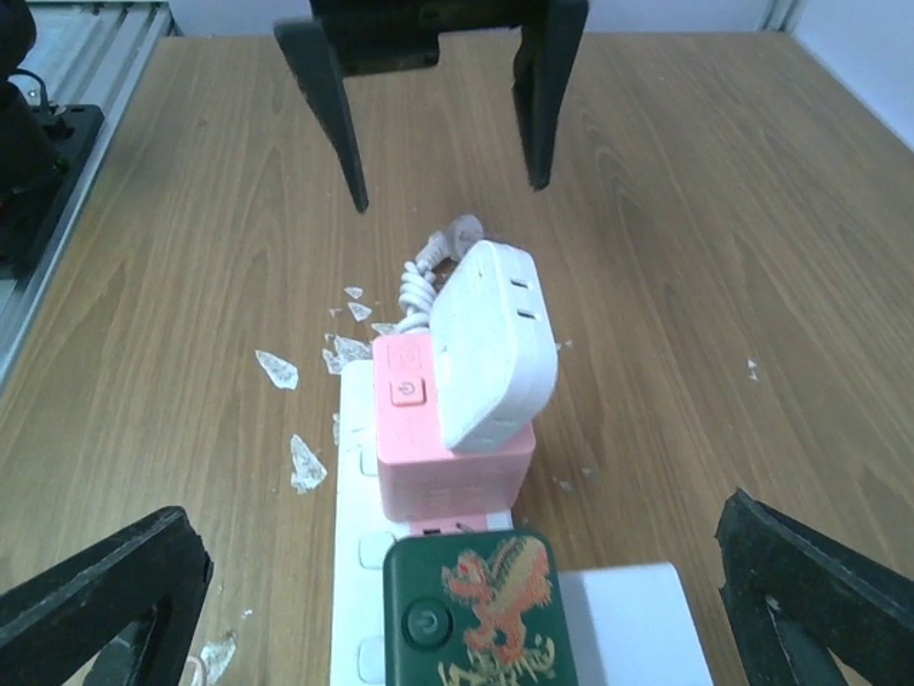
Looking at the power button at (426, 622) and the pink adapter at (436, 485), what sits nearer the lens is the power button.
The true width of the power button at (426, 622) is 14mm.
